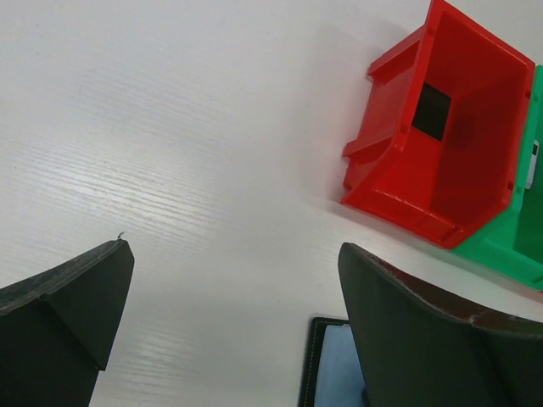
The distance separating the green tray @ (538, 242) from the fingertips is 0.386 m.
